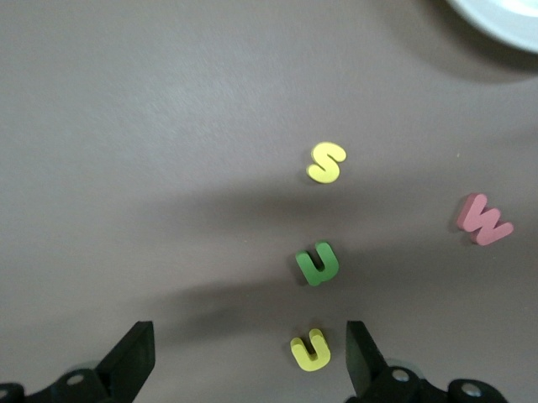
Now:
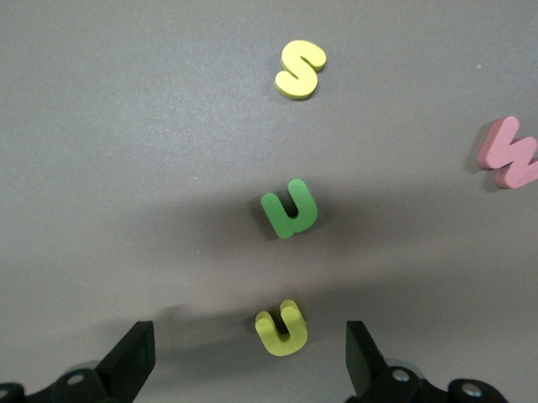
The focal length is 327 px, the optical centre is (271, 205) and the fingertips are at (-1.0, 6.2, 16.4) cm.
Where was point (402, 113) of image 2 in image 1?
[401, 191]
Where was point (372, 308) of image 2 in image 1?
[380, 334]
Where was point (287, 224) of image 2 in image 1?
[316, 275]
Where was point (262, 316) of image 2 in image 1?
[296, 341]
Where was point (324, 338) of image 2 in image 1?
[342, 357]
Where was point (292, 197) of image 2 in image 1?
[320, 256]
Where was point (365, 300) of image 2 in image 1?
[374, 328]
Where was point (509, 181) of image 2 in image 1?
[480, 240]
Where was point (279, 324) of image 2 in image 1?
[308, 347]
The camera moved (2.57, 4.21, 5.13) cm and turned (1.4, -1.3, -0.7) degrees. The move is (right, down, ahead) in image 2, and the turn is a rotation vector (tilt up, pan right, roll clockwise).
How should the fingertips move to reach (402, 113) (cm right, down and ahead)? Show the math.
Same point in image 1: (401, 191)
Lens distortion: small
Corrected for the turn = (401, 191) rotated by (-1.4, 1.3, 0.7) degrees = (410, 201)
Parallax in y = 201 - 113 = 88 px
Pixels from centre = 201 - 205 = -4 px
Depth = (focal length * move down - pixels from centre * move ahead) / parallax = (327 * 4.21 - (-4) * 5.13) / 88 = (1376.67 - (-20.52)) / 88 = 1397.19 / 88 = 15.9 cm
Right of the camera = (x - centre x) * depth / focal length = (402 - 271) * 15.9 / 327 = 6.4 cm
Down from the camera = (y - centre y) * depth / focal length = (113 - 205) * 15.9 / 327 = -4.5 cm
From the fingertips = (right, down, depth) - fingertips = (6.4, -4.5, 15.9) - (-1.0, 6.2, 16.4) = (7.4, -10.7, -0.5) cm
Between the fingers? no
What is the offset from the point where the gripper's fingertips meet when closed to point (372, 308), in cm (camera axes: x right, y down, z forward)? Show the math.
Same point in image 1: (380, 334)
Lens distortion: small
Corrected for the turn = (380, 334) rotated by (-1.4, 1.3, 0.7) degrees = (388, 346)
Parallax in y = 346 - 308 = 38 px
Pixels from centre = 346 - 205 = 141 px
Depth = (focal length * move down - pixels from centre * move ahead) / parallax = (327 * 4.21 - 141 * 5.13) / 38 = (1376.67 - 723.33) / 38 = 653.34 / 38 = 17.2 cm
Right of the camera = (x - centre x) * depth / focal length = (372 - 271) * 17.2 / 327 = 5.3 cm
Down from the camera = (y - centre y) * depth / focal length = (308 - 205) * 17.2 / 327 = 5.4 cm
From the fingertips = (right, down, depth) - fingertips = (5.3, 5.4, 17.2) - (-1.0, 6.2, 16.4) = (6.3, -0.8, 0.8) cm
Between the fingers? no
